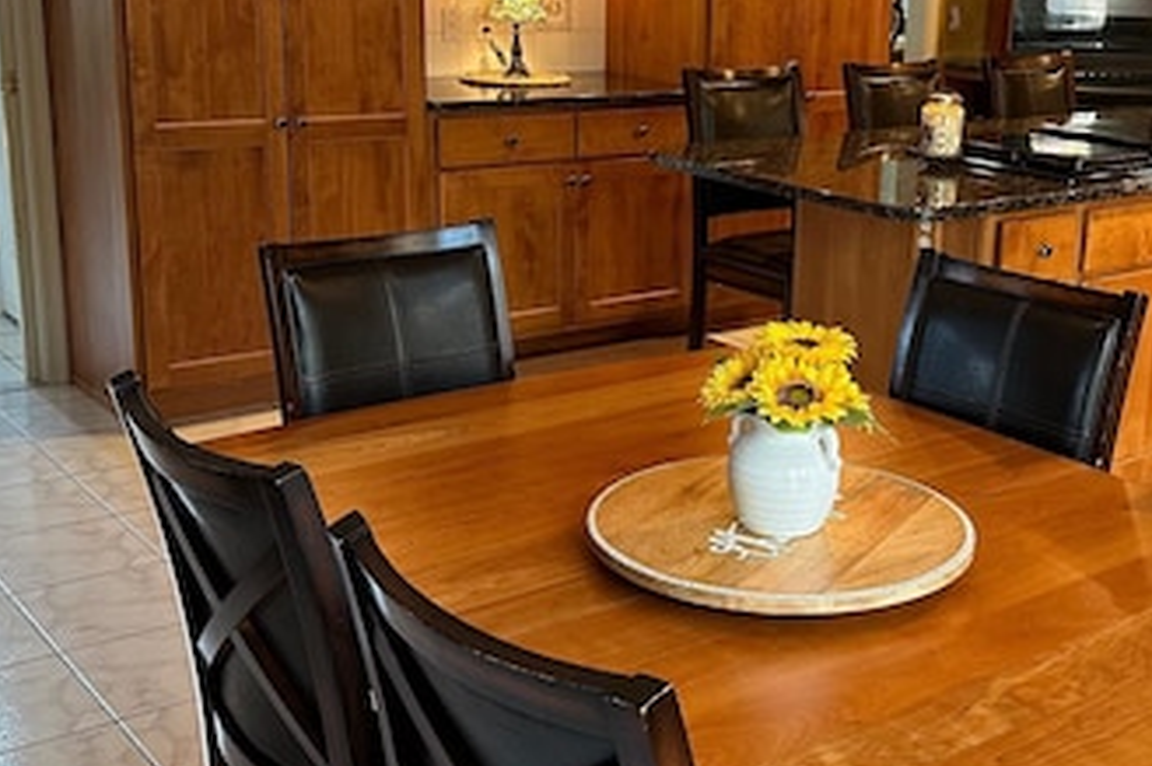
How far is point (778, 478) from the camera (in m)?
1.830
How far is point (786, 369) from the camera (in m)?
1.803
